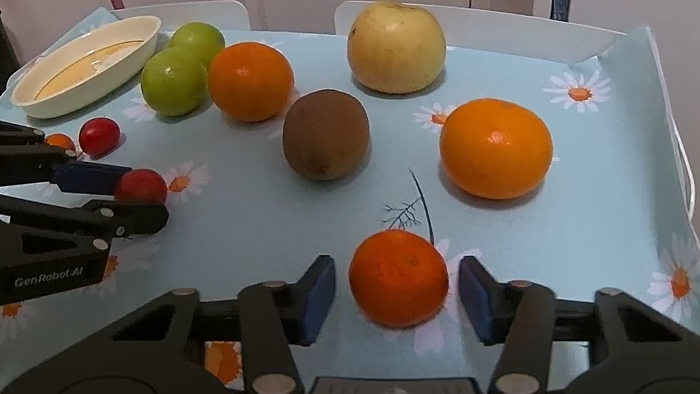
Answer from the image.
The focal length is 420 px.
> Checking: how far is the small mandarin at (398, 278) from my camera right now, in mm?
About 149 millimeters
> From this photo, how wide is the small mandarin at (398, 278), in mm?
About 38 millimeters
